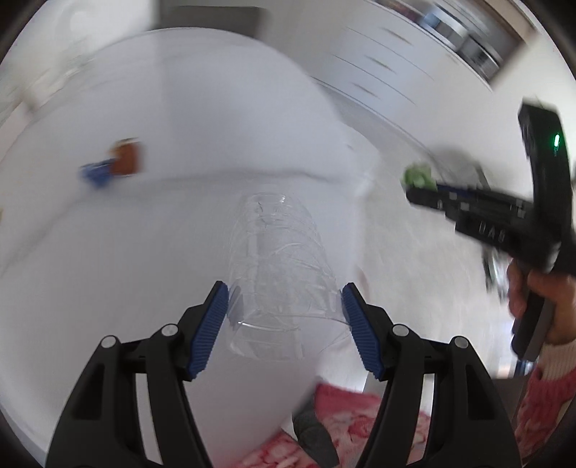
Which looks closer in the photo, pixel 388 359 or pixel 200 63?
pixel 388 359

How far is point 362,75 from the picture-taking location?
1.379 meters

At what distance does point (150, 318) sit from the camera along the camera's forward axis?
209 mm

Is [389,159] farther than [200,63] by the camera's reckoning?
Yes

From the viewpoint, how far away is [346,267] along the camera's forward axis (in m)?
0.284

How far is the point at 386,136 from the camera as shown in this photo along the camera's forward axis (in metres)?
1.573

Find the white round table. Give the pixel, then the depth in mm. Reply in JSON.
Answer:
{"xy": [144, 252], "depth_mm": 231}

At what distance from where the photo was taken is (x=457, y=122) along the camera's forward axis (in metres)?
1.233

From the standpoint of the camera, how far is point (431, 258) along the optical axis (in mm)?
1270

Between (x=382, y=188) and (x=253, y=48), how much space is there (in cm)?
119.0

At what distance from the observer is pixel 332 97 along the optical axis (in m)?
1.600

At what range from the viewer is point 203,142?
0.300m

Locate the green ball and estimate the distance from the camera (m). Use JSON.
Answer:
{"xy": [419, 172], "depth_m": 0.174}

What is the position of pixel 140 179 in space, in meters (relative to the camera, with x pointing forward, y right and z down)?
(0.259, -0.202, -0.077)

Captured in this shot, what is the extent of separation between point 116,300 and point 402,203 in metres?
1.560

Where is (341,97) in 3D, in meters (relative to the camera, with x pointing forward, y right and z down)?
(1.631, 0.507, -1.202)

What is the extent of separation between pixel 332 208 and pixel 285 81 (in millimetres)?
314

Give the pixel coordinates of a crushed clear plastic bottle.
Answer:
(280, 259)

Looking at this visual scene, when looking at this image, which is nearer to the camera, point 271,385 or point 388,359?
point 388,359

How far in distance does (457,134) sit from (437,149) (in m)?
0.271
